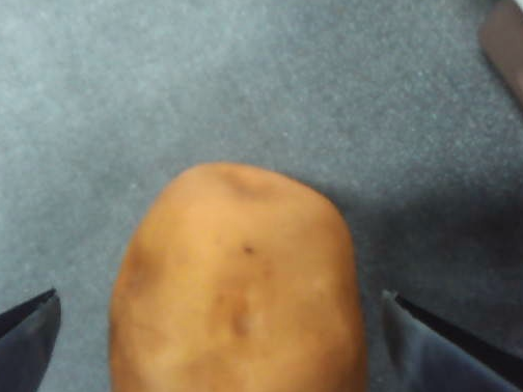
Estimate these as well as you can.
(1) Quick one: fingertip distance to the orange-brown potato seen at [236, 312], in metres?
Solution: 0.041 metres.
